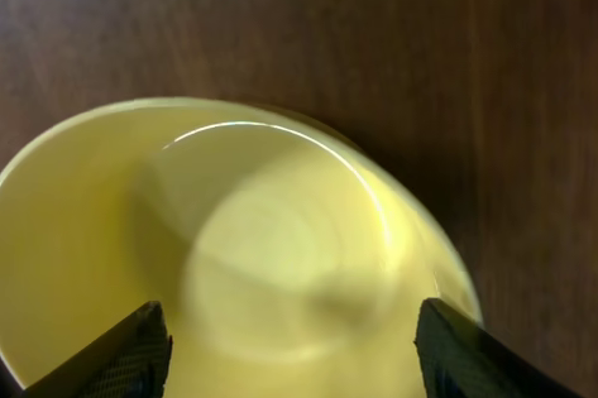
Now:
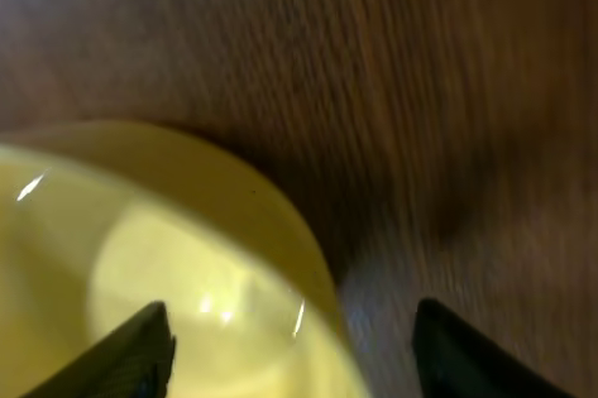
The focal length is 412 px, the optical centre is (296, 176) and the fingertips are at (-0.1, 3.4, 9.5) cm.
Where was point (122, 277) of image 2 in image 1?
[223, 243]
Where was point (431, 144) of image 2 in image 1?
[516, 148]
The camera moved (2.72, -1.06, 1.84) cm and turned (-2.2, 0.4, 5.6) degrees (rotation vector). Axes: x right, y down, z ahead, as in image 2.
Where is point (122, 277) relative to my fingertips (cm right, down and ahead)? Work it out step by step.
Match in image 1: (223, 243)
Lens distortion: small
Without the rotation = (223, 243) rotated by (2.2, -0.4, -5.6) degrees = (227, 234)
Parallax in x = 227 - 122 = 105 px
Pixels from centre = 227 - 296 = -69 px
Depth = (focal length * move right - pixels from centre * move ahead) / parallax = (412 * 2.72 - (-69) * 1.84) / 105 = (1120.64 - (-126.96)) / 105 = 1247.6 / 105 = 11.9 cm
Right of the camera = (x - centre x) * depth / focal length = (122 - 296) * 11.9 / 412 = -5.0 cm
Down from the camera = (y - centre y) * depth / focal length = (277 - 176) * 11.9 / 412 = 2.9 cm
Offset = (right, down, depth) - fingertips = (-5.0, 2.9, 11.9) - (-0.1, 3.4, 9.5) = (-4.9, -0.5, 2.4) cm
Between the fingers? no
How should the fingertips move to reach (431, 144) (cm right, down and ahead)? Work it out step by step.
Match in image 1: (516, 148)
Lens distortion: small
Without the rotation = (516, 148) rotated by (2.2, -0.4, -5.6) degrees = (509, 111)
Parallax in x = 509 - 431 = 78 px
Pixels from centre = 509 - 296 = 213 px
Depth = (focal length * move right - pixels from centre * move ahead) / parallax = (412 * 2.72 - 213 * 1.84) / 78 = (1120.64 - 391.92) / 78 = 728.72 / 78 = 9.3 cm
Right of the camera = (x - centre x) * depth / focal length = (431 - 296) * 9.3 / 412 = 3.0 cm
Down from the camera = (y - centre y) * depth / focal length = (144 - 176) * 9.3 / 412 = -0.7 cm
Offset = (right, down, depth) - fingertips = (3.0, -0.7, 9.3) - (-0.1, 3.4, 9.5) = (3.1, -4.1, -0.2) cm
Between the fingers? no
